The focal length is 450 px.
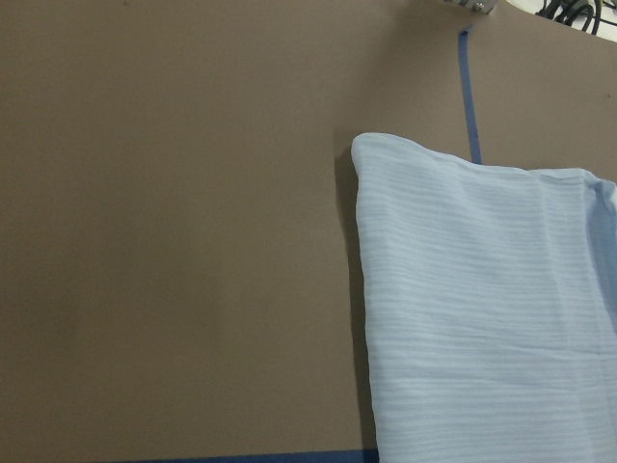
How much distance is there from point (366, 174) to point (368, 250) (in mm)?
53

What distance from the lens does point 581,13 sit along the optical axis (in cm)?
58.4

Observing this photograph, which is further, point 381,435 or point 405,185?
point 405,185

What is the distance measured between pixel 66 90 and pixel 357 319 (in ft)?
0.746

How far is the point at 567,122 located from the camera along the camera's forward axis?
1.379ft

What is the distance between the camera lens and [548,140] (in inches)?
15.86

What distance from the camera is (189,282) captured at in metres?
0.259

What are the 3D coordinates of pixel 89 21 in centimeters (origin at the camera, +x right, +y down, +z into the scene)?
(-14.2, -13.7, 28.8)

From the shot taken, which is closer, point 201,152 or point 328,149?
point 201,152

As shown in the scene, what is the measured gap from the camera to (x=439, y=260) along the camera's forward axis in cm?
32.2

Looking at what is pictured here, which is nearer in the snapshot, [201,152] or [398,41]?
[201,152]

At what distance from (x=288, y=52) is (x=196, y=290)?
0.628 feet

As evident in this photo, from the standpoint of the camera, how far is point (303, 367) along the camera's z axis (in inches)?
10.47

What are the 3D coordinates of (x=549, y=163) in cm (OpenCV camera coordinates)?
(21.3, -6.2, 39.5)

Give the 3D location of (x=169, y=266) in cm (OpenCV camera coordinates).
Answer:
(-8.0, 1.9, 25.8)

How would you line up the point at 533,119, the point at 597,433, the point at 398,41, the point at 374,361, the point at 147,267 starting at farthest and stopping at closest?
1. the point at 533,119
2. the point at 398,41
3. the point at 597,433
4. the point at 374,361
5. the point at 147,267

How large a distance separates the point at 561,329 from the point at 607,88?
27.9cm

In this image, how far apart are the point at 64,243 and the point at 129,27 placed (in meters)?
0.153

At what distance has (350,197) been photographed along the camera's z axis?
12.41 inches

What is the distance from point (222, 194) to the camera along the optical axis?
0.283 meters

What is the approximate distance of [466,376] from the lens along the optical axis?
11.83 inches

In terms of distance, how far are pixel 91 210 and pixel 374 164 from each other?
0.600 ft

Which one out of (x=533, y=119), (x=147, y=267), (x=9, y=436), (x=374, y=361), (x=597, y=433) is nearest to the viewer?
(x=9, y=436)
